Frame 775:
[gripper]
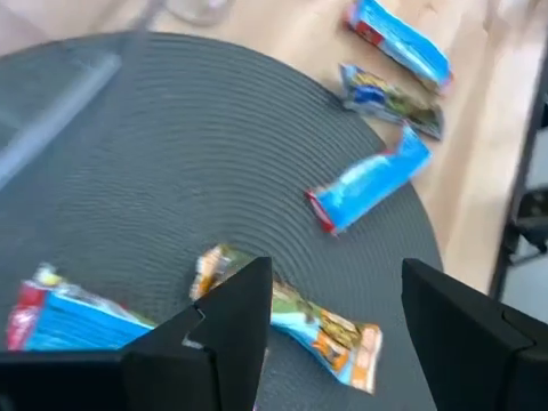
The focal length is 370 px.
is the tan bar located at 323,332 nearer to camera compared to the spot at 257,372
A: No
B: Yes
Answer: A
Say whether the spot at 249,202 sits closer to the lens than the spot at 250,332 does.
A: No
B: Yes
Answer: A
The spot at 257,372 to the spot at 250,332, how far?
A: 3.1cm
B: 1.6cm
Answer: B
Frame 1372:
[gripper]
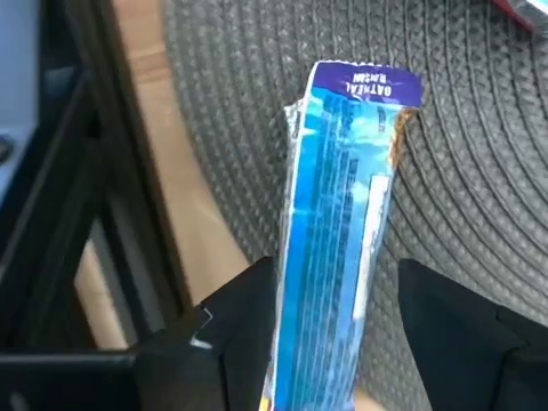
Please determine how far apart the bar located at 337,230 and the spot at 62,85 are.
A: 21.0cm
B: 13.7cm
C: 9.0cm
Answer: C
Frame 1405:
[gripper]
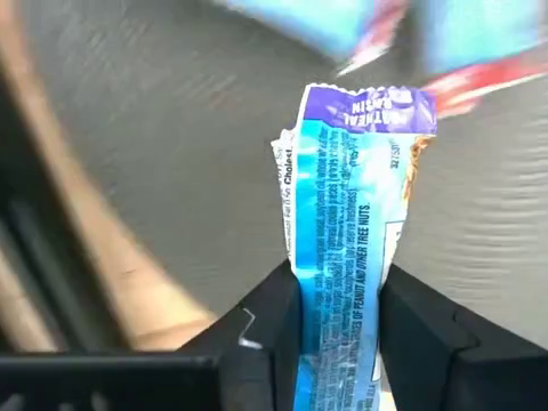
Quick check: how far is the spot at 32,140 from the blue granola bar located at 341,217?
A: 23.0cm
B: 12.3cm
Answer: B
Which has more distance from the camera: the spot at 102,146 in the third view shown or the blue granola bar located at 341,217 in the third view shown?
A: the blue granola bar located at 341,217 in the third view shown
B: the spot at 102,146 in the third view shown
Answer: B
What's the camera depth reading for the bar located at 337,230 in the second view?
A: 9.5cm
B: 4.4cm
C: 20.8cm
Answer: A
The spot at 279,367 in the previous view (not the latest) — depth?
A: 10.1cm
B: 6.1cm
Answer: A
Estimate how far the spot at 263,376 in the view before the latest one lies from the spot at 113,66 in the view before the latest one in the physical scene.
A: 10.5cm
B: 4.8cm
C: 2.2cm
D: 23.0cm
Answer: A
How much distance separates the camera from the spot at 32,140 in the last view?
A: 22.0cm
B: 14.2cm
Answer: B
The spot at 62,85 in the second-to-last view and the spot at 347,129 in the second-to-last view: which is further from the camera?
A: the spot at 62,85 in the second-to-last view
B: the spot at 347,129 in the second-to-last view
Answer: A
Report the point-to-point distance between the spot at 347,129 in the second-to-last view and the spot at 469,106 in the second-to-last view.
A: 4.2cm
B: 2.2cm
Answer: A
